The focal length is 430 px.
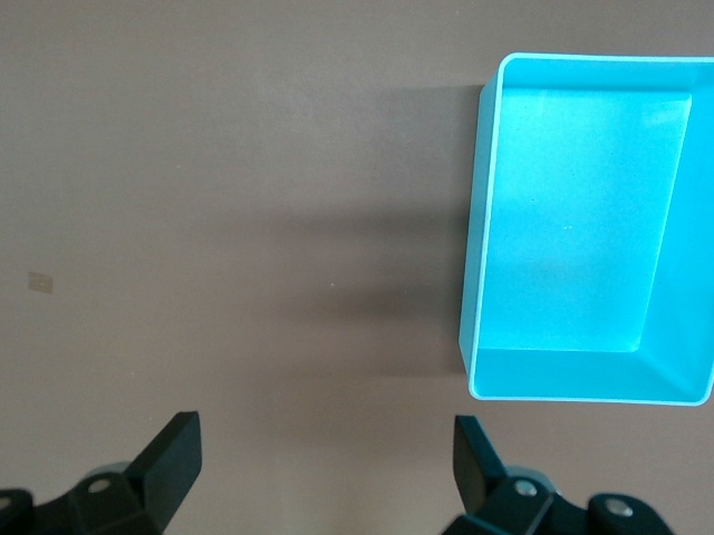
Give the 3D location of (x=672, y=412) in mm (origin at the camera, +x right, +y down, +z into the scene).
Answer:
(397, 183, 544)

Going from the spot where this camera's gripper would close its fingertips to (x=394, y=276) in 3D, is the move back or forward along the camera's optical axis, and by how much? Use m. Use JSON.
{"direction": "forward", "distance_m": 0.342}

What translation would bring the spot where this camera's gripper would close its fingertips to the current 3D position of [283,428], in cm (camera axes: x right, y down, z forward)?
(-8.8, 14.7, 39.4)

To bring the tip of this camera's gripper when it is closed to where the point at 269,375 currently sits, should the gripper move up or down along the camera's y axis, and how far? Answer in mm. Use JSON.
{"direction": "down", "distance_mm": 73}

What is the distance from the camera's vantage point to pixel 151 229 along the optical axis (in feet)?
1.628

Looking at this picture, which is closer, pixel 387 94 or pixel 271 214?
pixel 387 94

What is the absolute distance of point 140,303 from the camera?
0.519 metres

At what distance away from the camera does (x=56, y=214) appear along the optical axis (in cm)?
49.4

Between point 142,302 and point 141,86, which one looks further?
point 142,302

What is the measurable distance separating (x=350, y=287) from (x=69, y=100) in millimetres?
369

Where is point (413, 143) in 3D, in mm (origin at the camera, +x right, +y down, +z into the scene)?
(58, -137, 468)

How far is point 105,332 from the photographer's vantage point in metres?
0.530

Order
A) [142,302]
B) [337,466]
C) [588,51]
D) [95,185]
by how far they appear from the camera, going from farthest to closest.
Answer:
[337,466], [142,302], [95,185], [588,51]

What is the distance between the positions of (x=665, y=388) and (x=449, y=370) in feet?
0.743

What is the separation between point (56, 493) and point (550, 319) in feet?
2.291

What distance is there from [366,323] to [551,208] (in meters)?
0.249

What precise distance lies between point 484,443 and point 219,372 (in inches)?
18.57

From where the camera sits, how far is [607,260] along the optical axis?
0.496 metres

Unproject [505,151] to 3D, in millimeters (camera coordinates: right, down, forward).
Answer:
(159, -129, 468)

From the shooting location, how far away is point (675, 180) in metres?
0.471

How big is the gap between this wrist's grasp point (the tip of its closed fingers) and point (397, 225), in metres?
0.349

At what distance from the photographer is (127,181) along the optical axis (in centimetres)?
48.3

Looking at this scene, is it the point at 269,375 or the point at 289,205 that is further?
the point at 269,375

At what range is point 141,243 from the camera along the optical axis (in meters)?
0.501

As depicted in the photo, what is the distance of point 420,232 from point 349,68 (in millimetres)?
191

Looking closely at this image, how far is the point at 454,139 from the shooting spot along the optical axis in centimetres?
46.6

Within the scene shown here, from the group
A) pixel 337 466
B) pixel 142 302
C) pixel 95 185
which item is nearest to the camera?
pixel 95 185
